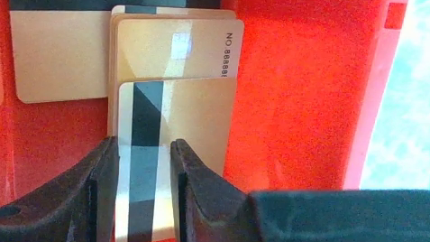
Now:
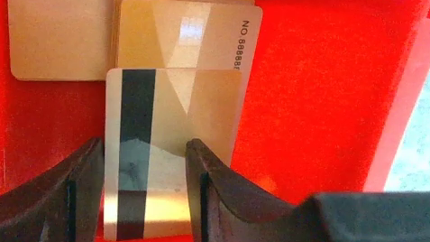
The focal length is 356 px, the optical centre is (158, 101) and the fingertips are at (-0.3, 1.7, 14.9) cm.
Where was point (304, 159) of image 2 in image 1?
[291, 157]
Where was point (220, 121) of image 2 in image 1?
[214, 126]
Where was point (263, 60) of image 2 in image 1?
[248, 67]
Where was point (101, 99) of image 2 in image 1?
[101, 115]
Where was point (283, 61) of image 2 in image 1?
[265, 68]
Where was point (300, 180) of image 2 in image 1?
[290, 174]
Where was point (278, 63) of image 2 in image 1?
[260, 70]
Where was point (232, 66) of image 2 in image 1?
[220, 75]
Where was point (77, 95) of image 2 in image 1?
[78, 113]
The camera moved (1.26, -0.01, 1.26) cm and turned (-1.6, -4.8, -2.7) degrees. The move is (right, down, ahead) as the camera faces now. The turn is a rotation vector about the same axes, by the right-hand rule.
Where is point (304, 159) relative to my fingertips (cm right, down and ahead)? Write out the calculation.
Match in image 1: (291, 157)
Lens distortion: small
Without the rotation = (291, 157) rotated by (1.6, 4.8, 2.7) degrees = (323, 156)
Parallax in x = 323 - 304 = 19 px
Pixels from centre = 323 - 158 = 165 px
Depth = (focal length · move right - pixels from centre · move ahead) / parallax = (356 · 1.26 - 165 · 1.26) / 19 = (448.56 - 207.9) / 19 = 240.66 / 19 = 12.7 cm
Right of the camera = (x - centre x) · depth / focal length = (304 - 158) · 12.7 / 356 = 5.2 cm
Down from the camera = (y - centre y) · depth / focal length = (159 - 101) · 12.7 / 356 = 2.1 cm
Offset = (right, down, depth) - fingertips = (5.2, 2.1, 12.7) - (-0.3, 1.7, 14.9) = (5.5, 0.4, -2.2) cm
Is that point where the fingertips would close? no
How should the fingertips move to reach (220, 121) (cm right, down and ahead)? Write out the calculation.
Match in image 1: (214, 126)
Lens distortion: small
Without the rotation = (214, 126) rotated by (1.6, 4.8, 2.7) degrees = (244, 120)
Parallax in x = 244 - 220 = 24 px
Pixels from centre = 244 - 158 = 86 px
Depth = (focal length · move right - pixels from centre · move ahead) / parallax = (356 · 1.26 - 86 · 1.26) / 24 = (448.56 - 108.36) / 24 = 340.2 / 24 = 14.2 cm
Right of the camera = (x - centre x) · depth / focal length = (220 - 158) · 14.2 / 356 = 2.5 cm
Down from the camera = (y - centre y) · depth / focal length = (121 - 101) · 14.2 / 356 = 0.8 cm
Offset = (right, down, depth) - fingertips = (2.5, 0.8, 14.2) - (-0.3, 1.7, 14.9) = (2.8, -0.9, -0.7) cm
Is that point where the fingertips would close? maybe
